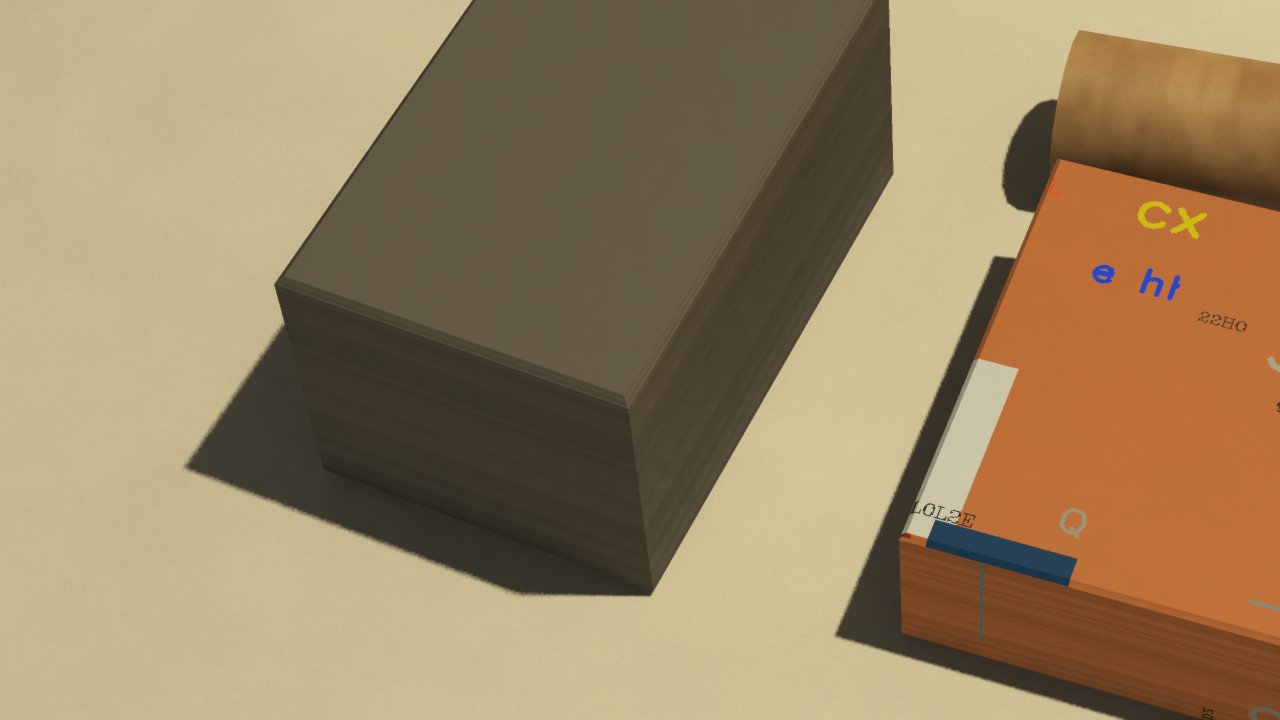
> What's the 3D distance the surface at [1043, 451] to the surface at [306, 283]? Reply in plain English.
roughly 11.0 cm
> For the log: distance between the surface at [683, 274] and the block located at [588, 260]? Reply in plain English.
Estimated: 1.4 cm.
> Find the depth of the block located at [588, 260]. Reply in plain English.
Somewhere near 47.2 cm.
